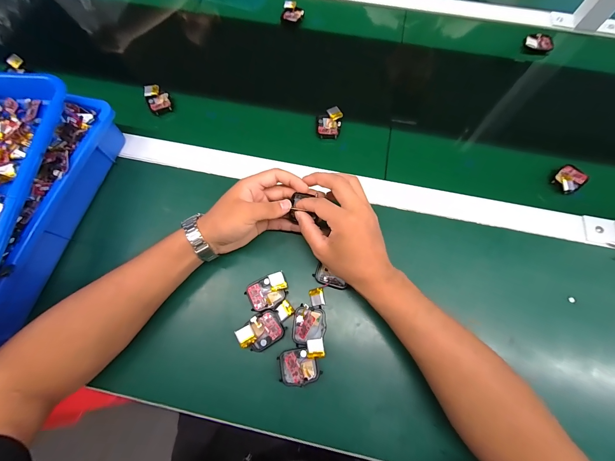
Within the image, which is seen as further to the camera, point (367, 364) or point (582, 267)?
point (582, 267)

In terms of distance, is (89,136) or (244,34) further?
(244,34)

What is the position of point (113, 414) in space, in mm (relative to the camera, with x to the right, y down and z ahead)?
(-708, 673, 995)

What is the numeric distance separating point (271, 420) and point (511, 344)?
297 millimetres

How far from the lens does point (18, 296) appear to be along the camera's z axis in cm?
31.2

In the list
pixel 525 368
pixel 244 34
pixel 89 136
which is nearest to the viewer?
pixel 525 368

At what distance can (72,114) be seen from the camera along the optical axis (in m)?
0.360

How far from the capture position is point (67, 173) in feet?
1.087

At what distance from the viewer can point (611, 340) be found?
1.083 ft

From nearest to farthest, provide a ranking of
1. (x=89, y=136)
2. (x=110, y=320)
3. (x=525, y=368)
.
(x=110, y=320) → (x=525, y=368) → (x=89, y=136)

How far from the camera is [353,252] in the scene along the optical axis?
0.283m

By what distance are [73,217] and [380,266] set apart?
1.300ft

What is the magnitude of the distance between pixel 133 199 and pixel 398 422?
1.503 feet

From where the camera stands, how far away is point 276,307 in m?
0.335

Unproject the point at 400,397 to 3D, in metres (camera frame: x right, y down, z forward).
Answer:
(0.103, 0.186, 0.303)

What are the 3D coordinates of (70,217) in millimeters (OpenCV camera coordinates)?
(-307, -17, 353)

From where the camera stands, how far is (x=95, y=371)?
297 millimetres

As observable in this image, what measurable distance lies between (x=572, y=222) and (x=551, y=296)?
11.4cm

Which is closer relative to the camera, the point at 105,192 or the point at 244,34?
the point at 105,192

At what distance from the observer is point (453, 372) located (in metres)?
0.265

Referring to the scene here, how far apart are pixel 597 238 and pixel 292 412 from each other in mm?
462

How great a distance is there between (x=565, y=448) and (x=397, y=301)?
0.173m

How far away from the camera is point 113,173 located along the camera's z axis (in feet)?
1.327
